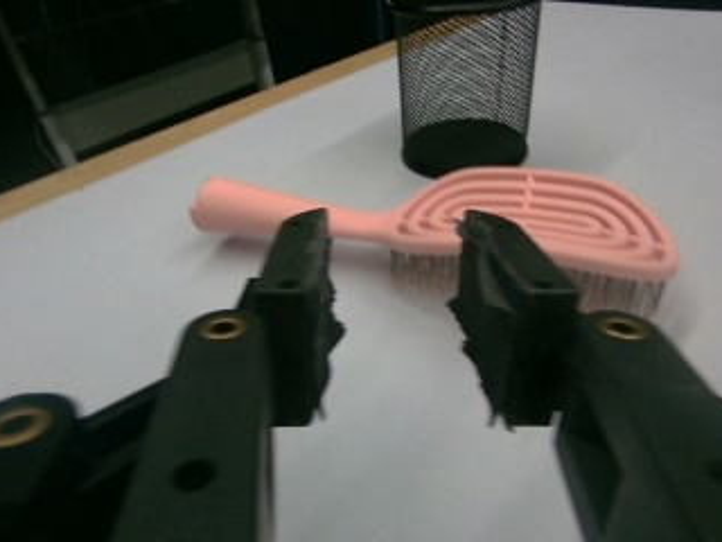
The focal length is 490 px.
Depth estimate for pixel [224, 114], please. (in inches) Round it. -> 19 inches.
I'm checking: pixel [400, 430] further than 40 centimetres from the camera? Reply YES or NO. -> NO.
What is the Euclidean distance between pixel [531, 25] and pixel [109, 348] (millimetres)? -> 270 millimetres.
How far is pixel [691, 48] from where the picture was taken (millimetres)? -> 460 millimetres.
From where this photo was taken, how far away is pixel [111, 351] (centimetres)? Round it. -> 22 centimetres.
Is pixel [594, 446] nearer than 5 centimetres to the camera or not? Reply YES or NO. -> NO.
